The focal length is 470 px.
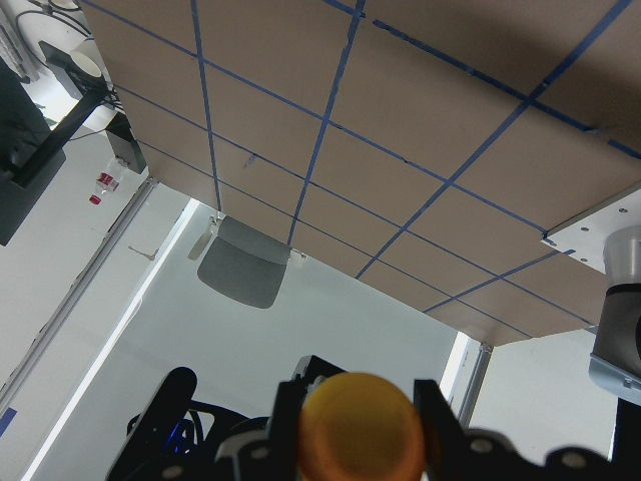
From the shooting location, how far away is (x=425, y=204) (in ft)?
2.94

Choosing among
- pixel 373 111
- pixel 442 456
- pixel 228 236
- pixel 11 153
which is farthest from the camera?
pixel 228 236

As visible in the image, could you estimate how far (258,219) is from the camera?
53.75 inches

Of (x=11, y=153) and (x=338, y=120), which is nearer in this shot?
(x=338, y=120)

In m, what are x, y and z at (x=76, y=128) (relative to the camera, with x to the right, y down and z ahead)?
(-0.631, -0.292, 1.197)

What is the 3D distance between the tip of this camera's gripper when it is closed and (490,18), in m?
0.49

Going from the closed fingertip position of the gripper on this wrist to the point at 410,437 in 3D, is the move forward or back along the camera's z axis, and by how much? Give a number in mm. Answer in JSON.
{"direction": "back", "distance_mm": 25}

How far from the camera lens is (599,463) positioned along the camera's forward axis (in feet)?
0.33

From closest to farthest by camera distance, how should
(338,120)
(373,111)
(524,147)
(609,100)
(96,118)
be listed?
1. (609,100)
2. (524,147)
3. (373,111)
4. (338,120)
5. (96,118)

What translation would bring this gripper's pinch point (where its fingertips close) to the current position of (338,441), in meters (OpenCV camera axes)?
(-0.007, 0.000, -0.027)

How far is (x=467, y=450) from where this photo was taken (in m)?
0.11

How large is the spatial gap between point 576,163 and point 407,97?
0.25m

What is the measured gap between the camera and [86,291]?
4.361ft

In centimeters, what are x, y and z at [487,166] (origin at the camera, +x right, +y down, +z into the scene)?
(25.6, -11.6, 71.9)

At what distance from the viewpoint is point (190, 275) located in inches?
94.62

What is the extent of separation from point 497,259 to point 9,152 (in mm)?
1161

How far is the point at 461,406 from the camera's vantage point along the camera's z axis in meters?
1.50

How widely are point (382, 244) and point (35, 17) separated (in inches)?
37.83

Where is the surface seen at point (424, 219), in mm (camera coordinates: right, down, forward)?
(209, -45, 948)

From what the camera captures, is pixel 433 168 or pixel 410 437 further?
pixel 433 168

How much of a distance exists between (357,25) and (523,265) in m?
0.59

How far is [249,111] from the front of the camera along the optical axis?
0.88 m

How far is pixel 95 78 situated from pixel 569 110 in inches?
42.67

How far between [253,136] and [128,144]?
22.12 inches

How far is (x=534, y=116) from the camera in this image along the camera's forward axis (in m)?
0.59

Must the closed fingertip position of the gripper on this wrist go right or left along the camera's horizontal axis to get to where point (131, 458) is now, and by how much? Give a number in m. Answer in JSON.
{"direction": "left", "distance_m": 0.119}

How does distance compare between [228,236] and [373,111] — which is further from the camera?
[228,236]
